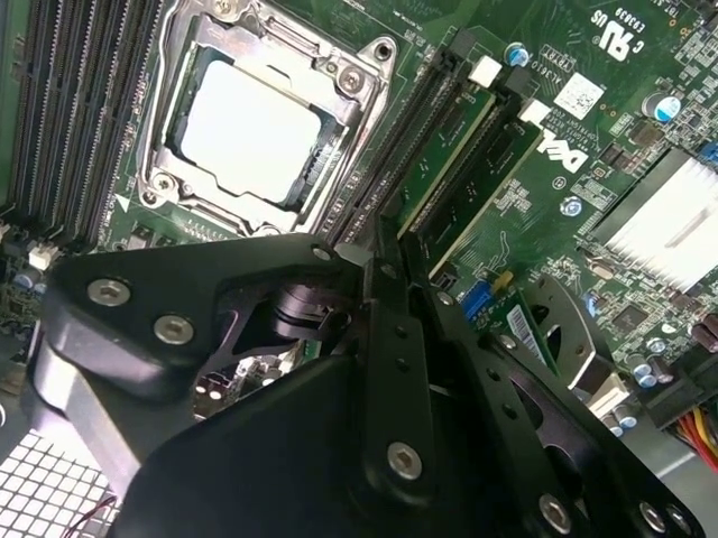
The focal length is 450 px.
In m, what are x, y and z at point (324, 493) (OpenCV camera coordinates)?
(-0.005, 0.032, 0.062)

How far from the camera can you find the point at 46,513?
18.2 centimetres

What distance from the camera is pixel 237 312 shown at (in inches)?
3.83

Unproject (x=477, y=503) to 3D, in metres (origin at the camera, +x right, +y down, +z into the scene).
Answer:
(0.019, 0.037, 0.069)

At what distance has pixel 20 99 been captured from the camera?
16.2cm

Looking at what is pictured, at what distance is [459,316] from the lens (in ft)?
0.409

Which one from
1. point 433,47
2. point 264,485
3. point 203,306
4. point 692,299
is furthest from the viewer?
point 692,299

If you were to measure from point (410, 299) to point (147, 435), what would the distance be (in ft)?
0.272

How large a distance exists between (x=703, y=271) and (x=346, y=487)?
178 mm

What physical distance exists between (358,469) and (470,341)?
0.193ft

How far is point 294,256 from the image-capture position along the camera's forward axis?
11.1 centimetres

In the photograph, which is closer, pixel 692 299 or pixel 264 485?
pixel 264 485

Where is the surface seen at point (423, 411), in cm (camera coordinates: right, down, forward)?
(1.1, 2.5, 7.6)

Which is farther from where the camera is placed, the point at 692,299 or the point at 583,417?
the point at 692,299

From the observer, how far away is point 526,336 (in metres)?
0.153

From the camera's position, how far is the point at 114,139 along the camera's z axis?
16.8cm

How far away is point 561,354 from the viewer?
0.139 meters

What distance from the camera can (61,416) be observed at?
0.075m

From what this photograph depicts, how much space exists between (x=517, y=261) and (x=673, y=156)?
67 mm

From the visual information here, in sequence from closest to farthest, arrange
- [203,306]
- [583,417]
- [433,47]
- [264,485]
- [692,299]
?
1. [264,485]
2. [203,306]
3. [583,417]
4. [433,47]
5. [692,299]

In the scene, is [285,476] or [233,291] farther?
[233,291]

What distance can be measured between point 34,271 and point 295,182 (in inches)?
5.28

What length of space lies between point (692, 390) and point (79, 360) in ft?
0.771
